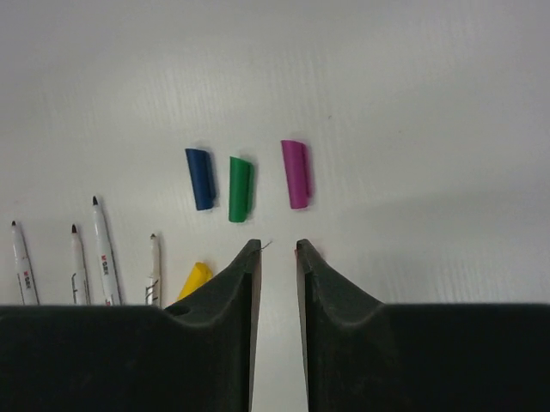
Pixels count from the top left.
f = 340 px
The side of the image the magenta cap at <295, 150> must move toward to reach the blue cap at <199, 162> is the left.
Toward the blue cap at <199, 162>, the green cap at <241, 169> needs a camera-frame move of 3 centimeters to the left, 1 centimeter up and 1 centimeter forward.
